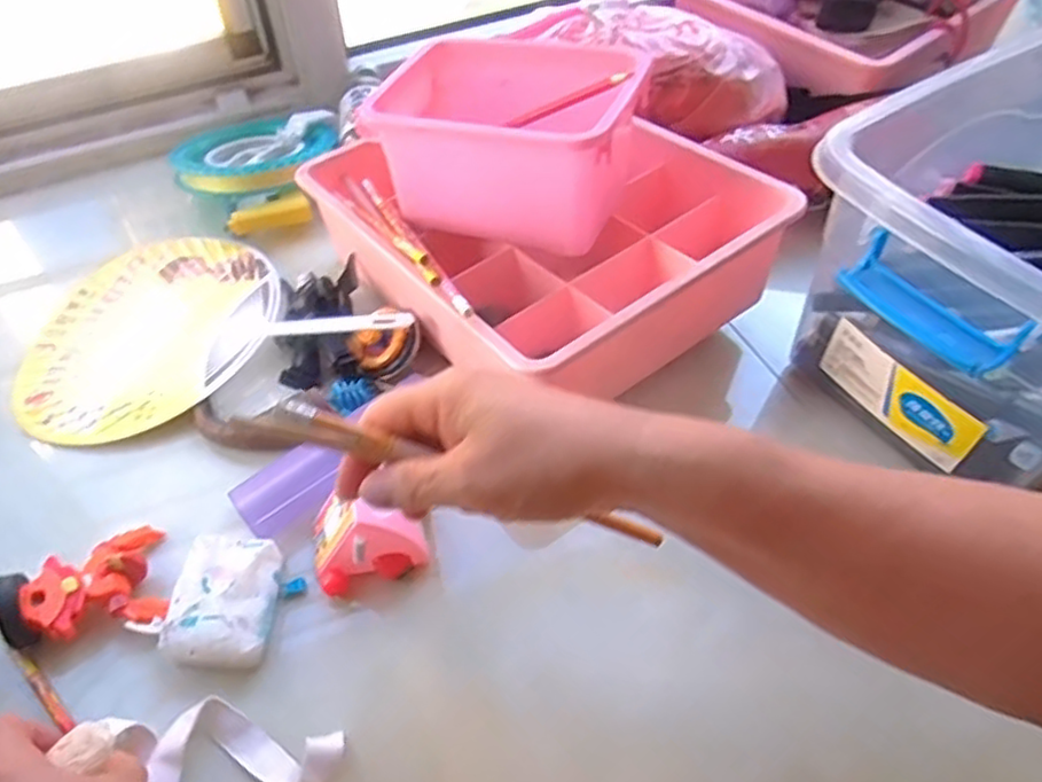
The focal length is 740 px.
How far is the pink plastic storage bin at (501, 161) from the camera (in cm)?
50.8
